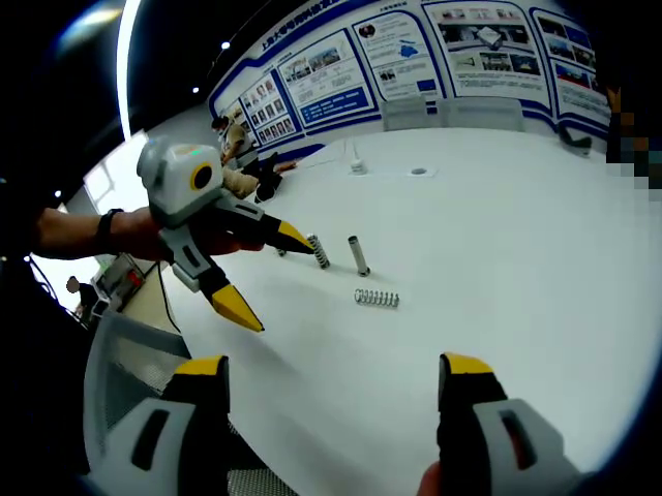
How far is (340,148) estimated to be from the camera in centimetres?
96.7

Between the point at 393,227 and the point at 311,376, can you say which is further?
the point at 393,227

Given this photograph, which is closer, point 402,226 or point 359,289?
point 359,289

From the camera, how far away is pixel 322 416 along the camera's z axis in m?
0.16

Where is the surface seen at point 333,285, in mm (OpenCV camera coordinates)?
(-2, 40, 291)

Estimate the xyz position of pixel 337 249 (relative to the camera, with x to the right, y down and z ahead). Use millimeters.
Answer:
(4, -10, 349)

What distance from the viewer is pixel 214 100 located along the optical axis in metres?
3.13

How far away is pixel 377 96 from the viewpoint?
5.883 ft

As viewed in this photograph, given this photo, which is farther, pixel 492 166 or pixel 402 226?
pixel 492 166

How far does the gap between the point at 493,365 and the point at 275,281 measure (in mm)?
318

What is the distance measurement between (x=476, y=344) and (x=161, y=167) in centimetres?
32.4

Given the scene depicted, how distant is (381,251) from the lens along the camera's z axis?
0.31m

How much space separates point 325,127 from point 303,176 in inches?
84.99

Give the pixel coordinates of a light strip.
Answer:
[122, 62]

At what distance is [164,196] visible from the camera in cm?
13.8

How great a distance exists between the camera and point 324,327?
0.800 ft

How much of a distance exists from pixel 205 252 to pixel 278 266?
0.20m

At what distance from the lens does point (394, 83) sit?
1574 millimetres
